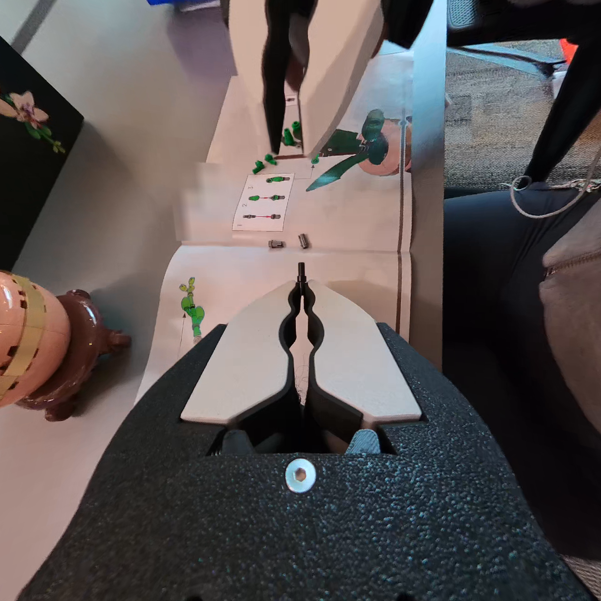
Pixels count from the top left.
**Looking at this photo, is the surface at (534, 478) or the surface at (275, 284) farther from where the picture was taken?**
The surface at (534, 478).

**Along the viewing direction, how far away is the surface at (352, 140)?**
About 20.7 centimetres.

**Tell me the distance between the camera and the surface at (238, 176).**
About 21.9 centimetres.

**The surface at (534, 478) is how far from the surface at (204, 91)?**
About 47.9 centimetres.

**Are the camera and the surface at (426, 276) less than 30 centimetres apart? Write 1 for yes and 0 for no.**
1

